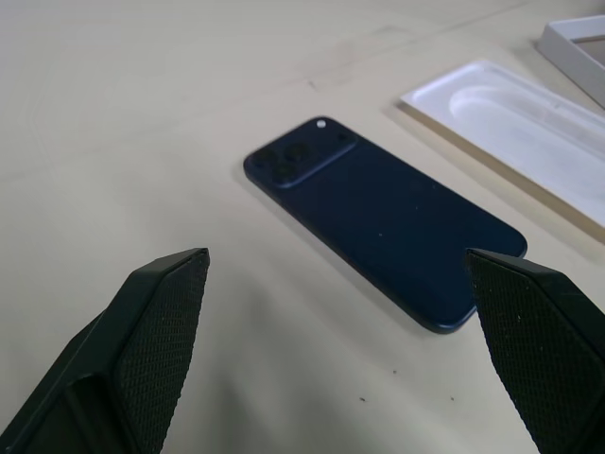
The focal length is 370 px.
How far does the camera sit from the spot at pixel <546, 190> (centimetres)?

21.3 centimetres

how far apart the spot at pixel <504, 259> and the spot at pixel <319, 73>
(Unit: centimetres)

26.1 centimetres

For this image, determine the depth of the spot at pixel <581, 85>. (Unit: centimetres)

27.9 centimetres

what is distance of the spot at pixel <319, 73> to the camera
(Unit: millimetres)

306 millimetres

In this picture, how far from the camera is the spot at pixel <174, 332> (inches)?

3.0 inches

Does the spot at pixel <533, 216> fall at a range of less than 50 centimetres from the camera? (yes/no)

Yes

